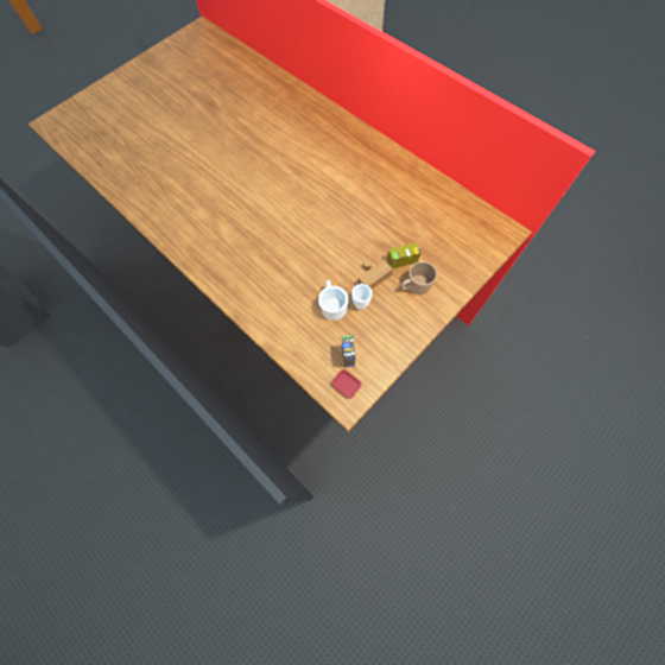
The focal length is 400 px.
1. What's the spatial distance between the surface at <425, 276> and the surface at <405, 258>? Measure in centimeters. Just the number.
8.3
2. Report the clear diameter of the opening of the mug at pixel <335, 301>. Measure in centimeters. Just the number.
7.3
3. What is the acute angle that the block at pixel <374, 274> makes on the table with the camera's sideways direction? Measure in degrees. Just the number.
37
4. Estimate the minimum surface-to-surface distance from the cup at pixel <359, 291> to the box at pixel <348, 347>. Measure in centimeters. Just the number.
10.8
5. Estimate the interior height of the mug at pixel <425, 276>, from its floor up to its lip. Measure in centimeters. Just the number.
6.7
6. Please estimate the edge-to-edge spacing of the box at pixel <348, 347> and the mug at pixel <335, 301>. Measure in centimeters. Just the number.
8.4
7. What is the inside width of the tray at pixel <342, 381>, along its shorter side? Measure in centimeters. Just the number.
4.7
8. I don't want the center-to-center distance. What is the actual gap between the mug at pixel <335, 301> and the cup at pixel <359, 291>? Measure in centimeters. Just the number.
1.5
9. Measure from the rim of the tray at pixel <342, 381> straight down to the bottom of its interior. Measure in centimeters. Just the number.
0.9
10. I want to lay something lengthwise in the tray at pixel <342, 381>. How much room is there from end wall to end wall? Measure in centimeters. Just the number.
6.1
